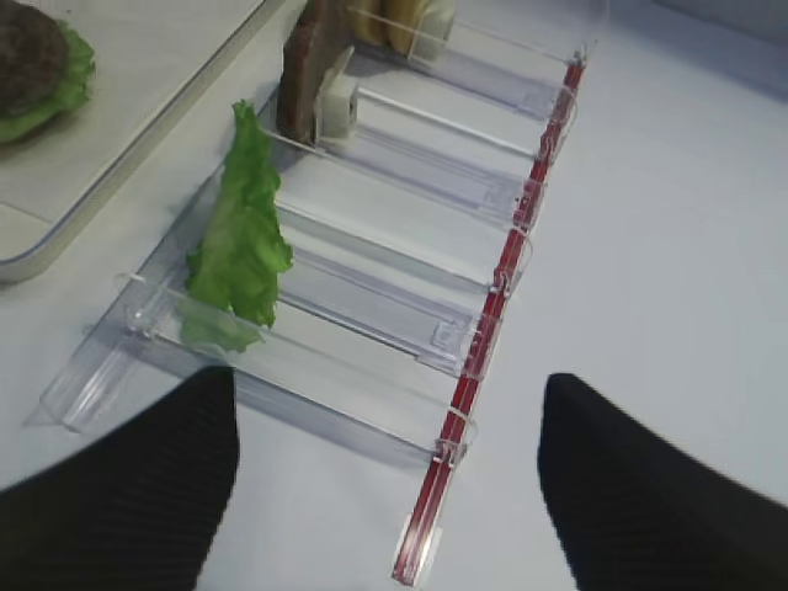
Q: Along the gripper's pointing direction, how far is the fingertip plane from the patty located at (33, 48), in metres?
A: Around 0.266m.
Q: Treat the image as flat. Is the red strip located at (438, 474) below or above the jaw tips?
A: Below.
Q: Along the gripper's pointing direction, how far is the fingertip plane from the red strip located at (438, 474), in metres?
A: Around 0.129m.
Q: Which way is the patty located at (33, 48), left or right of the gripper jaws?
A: Left.
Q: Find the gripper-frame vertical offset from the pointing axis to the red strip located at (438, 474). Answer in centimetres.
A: Down 12.7cm.
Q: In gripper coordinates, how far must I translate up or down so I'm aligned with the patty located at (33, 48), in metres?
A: Up 0.062m.
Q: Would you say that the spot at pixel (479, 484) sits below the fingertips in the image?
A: Yes.
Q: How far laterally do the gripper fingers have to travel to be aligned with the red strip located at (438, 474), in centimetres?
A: Right 2.1cm.
